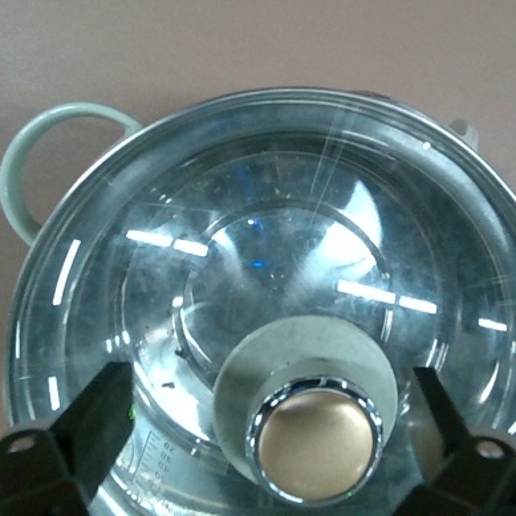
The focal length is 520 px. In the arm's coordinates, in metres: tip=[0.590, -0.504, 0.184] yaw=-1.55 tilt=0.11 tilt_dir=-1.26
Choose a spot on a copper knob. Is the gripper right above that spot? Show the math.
Copper knob: pixel (316, 442)
Where the gripper would land: (271, 397)
Offset right in the image ≈ 0.014 m
Offset up in the image ≈ -0.013 m
Image right, in the arm's axes = (cos(yaw), sin(yaw)) = (cos(-1.55), sin(-1.55)) = (0.021, -1.000)
Image up, in the arm's axes = (-sin(yaw), cos(yaw)) = (1.000, 0.021)
Move = offset right × image right + offset up × image up = 0.014 × (0.021, -1.000) + (-0.013) × (1.000, 0.021) = (-0.013, -0.014) m
Goal = tip + move = (0.590, -0.504) + (-0.013, -0.014) = (0.577, -0.518) m
Distance to move = √((-0.013)² + (-0.014)²) = 0.019 m
Lined up (within 0.02 m)? 0.019 < 0.02, so yes
